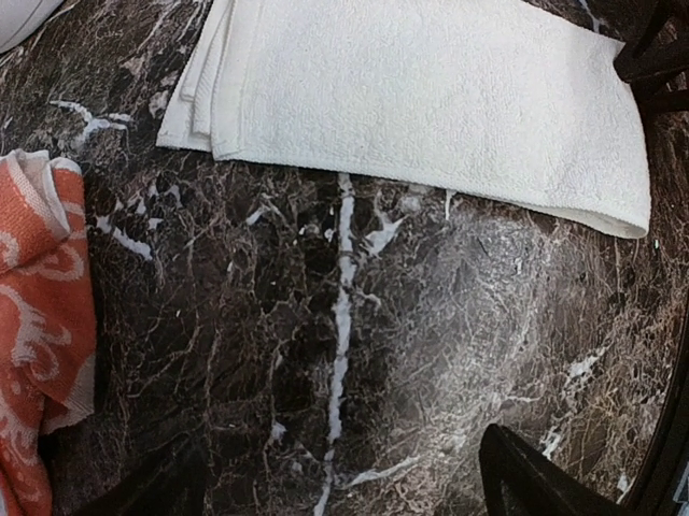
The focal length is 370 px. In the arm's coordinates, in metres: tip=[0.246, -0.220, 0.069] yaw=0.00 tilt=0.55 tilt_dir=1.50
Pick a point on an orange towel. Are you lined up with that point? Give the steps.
Orange towel: at (46, 298)
Where the gripper would land: (338, 402)
Error right in the image ~ -0.134 m
Error up in the image ~ 0.044 m
Image right, in the arm's axes = (cos(yaw), sin(yaw)) = (cos(0.00), sin(0.00)) = (1.000, 0.000)
Image up, in the arm's axes = (-sin(yaw), cos(yaw)) = (0.000, 1.000)
Move = error right * image right + error up * image up = -0.134 * (1.000, 0.000) + 0.044 * (0.000, 1.000) = (-0.134, 0.044) m
Goal = tip + move = (0.246, -0.220) + (-0.134, 0.044) = (0.112, -0.176) m
Length of the move = sqrt((-0.134)**2 + 0.044**2) = 0.141 m
Lined up (within 0.02 m)? 0.141 >= 0.02, so no
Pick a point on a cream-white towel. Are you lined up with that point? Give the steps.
Cream-white towel: at (493, 99)
Where the gripper would land: (338, 402)
Error right in the image ~ 0.074 m
Error up in the image ~ 0.133 m
Image right, in the arm's axes = (cos(yaw), sin(yaw)) = (cos(0.00), sin(0.00)) = (1.000, 0.000)
Image up, in the arm's axes = (-sin(yaw), cos(yaw)) = (0.000, 1.000)
Move = error right * image right + error up * image up = 0.074 * (1.000, 0.000) + 0.133 * (0.000, 1.000) = (0.074, 0.133) m
Goal = tip + move = (0.246, -0.220) + (0.074, 0.133) = (0.320, -0.087) m
Length of the move = sqrt(0.074**2 + 0.133**2) = 0.152 m
Lined up (within 0.02 m)? 0.152 >= 0.02, so no
